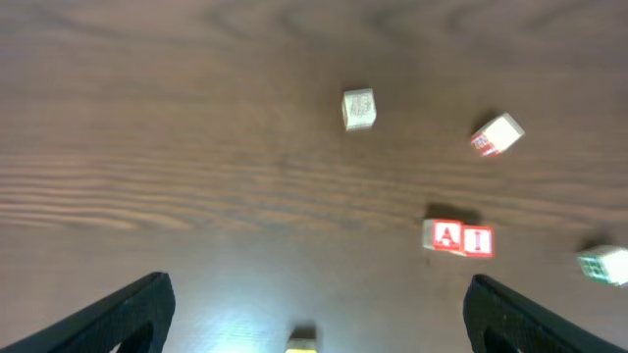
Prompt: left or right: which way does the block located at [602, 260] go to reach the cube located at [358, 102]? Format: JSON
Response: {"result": "left"}

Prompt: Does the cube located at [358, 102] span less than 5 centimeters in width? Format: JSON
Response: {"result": true}

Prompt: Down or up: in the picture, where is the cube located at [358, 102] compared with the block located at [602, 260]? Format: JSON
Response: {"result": "up"}

